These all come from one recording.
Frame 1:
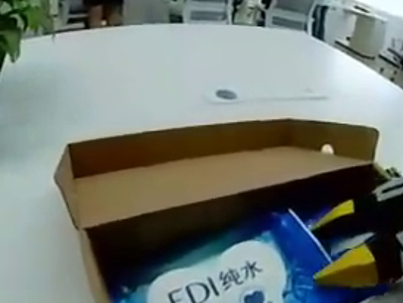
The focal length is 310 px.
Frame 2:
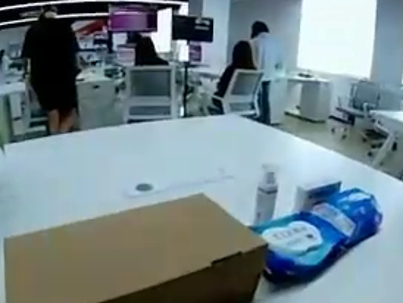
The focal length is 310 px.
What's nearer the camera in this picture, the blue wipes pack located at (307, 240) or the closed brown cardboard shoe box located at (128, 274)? closed brown cardboard shoe box
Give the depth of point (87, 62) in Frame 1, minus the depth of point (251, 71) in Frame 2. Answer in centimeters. -243
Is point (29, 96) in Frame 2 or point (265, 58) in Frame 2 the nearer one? point (29, 96) in Frame 2
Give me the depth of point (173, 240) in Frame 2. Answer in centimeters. 35
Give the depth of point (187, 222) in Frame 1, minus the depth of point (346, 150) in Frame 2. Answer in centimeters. -346
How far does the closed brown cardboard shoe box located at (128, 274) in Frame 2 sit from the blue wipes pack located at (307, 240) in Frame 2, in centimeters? 30
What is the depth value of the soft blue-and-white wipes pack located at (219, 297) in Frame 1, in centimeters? 21
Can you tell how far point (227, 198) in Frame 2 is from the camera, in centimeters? 66
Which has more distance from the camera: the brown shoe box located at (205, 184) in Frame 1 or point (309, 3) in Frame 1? point (309, 3) in Frame 1
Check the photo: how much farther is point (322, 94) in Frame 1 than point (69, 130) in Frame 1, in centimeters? 23
